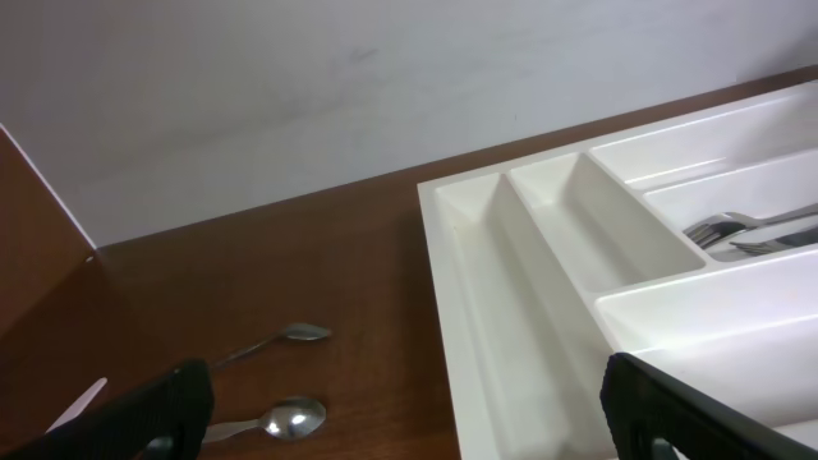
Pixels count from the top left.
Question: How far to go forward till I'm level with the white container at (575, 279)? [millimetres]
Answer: 165 mm

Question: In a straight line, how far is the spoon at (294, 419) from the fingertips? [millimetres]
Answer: 223 mm

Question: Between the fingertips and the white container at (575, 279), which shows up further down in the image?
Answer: The fingertips

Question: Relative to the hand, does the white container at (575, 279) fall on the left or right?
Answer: Right

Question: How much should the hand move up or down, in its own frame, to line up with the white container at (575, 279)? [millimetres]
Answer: Down by 79 mm

